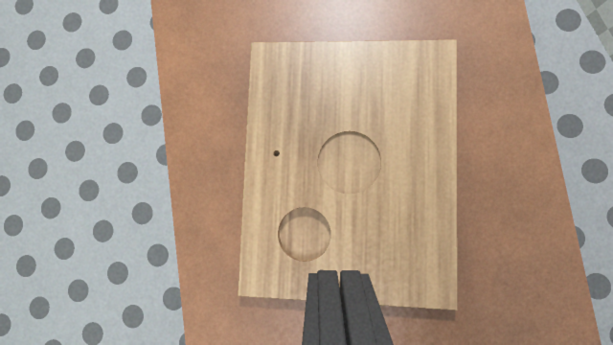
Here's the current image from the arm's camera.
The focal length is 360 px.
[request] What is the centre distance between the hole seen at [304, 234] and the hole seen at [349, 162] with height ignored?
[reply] 0.06 metres
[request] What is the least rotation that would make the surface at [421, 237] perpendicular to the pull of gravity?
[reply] 0 degrees
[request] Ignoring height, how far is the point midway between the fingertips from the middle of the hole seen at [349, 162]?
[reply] 0.07 metres
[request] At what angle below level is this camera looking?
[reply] 82 degrees
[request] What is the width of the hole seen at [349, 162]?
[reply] 0.05 metres
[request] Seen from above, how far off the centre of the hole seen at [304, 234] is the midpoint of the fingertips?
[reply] 0.03 metres
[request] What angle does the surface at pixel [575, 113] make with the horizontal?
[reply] 0 degrees
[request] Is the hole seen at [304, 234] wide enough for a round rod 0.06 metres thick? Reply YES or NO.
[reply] NO
